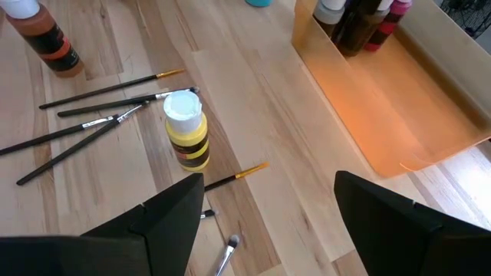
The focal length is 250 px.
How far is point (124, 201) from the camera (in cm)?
24.1
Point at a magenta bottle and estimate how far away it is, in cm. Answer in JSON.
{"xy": [387, 30], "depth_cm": 34.1}
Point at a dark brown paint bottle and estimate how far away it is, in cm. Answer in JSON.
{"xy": [29, 18], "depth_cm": 23.2}
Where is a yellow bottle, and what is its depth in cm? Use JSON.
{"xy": [186, 125], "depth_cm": 18.3}
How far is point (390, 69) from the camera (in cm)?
36.3
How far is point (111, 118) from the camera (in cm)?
27.5
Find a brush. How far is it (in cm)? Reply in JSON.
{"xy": [173, 72], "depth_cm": 31.6}
